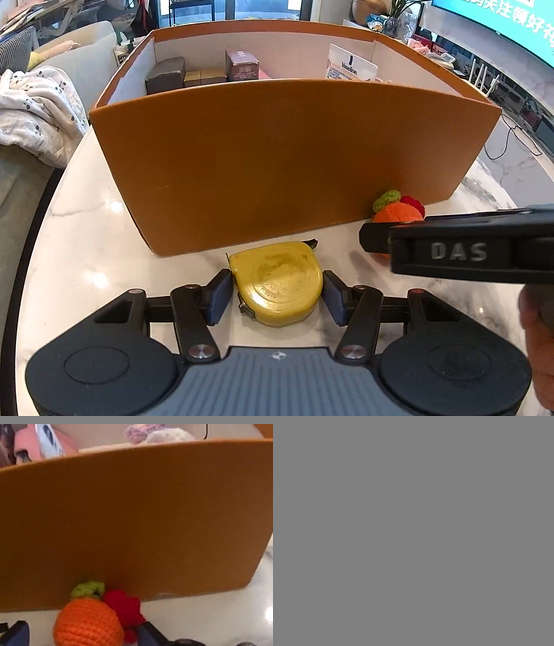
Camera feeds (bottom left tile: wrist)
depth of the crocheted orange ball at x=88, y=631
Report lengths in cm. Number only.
14.3
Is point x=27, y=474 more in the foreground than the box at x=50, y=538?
Yep.
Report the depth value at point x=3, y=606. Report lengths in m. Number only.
0.184
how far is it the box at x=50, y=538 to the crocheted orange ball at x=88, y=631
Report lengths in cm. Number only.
5.3
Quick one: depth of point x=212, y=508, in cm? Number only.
13.1
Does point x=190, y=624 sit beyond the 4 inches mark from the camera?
Yep.
